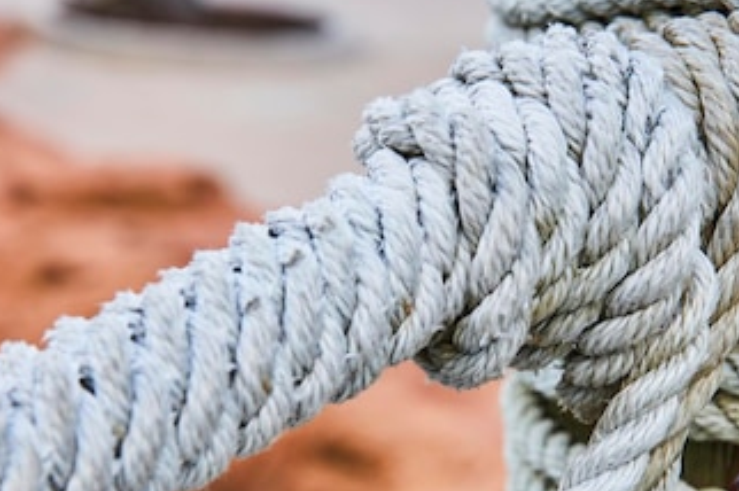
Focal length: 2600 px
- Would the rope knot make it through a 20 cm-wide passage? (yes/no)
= yes
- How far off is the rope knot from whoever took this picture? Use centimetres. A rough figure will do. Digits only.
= 85
